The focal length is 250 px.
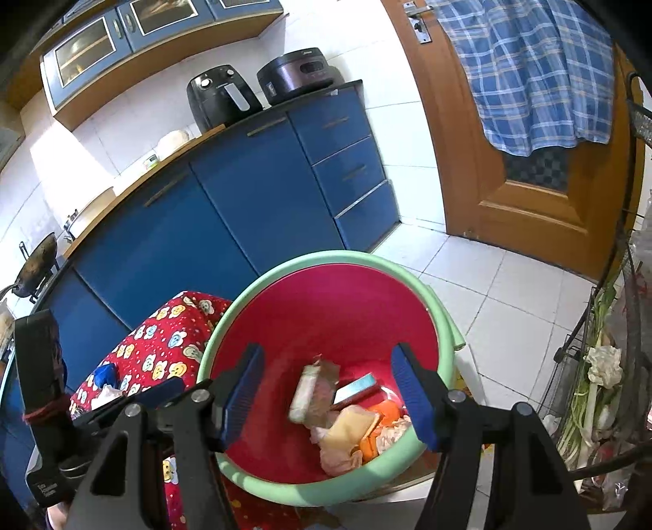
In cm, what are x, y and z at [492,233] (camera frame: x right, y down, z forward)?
(70.6, -21.0, 87.8)

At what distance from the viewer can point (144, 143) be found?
2.552 feet

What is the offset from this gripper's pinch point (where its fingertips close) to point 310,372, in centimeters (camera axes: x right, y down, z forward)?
(-2.3, 8.9, 20.5)

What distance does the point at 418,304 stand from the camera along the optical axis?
8.43 inches

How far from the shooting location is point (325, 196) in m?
0.94

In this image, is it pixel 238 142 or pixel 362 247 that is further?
pixel 362 247

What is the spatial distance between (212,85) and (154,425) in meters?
1.03

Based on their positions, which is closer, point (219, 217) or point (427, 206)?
point (219, 217)

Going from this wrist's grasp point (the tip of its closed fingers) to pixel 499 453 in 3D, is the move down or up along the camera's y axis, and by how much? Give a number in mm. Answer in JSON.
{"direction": "down", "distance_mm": 20}

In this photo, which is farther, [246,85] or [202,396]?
[246,85]

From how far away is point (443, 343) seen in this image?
15.8cm

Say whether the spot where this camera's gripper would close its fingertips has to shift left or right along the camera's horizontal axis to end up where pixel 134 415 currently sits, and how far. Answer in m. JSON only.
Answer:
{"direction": "left", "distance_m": 0.065}

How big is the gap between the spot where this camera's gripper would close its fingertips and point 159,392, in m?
0.17

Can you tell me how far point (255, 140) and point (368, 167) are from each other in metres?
0.55

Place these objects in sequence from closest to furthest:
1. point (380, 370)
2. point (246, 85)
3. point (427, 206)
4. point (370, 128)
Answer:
point (380, 370)
point (246, 85)
point (370, 128)
point (427, 206)

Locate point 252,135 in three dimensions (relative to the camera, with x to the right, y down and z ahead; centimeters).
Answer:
(-23.6, -46.9, 67.1)

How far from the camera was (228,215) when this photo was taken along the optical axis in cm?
72.2

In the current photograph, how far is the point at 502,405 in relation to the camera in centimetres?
51.6

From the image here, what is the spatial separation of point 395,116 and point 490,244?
68.7 centimetres

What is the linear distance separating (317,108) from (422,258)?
77.1 cm

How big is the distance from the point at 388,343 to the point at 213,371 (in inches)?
8.37

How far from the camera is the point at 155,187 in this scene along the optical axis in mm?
540

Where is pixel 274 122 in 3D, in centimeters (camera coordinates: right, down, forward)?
(-17.5, -53.5, 69.4)

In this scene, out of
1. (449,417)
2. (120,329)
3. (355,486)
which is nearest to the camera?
(449,417)

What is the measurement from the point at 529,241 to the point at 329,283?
946 millimetres

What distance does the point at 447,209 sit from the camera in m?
0.98

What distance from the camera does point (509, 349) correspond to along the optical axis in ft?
2.02
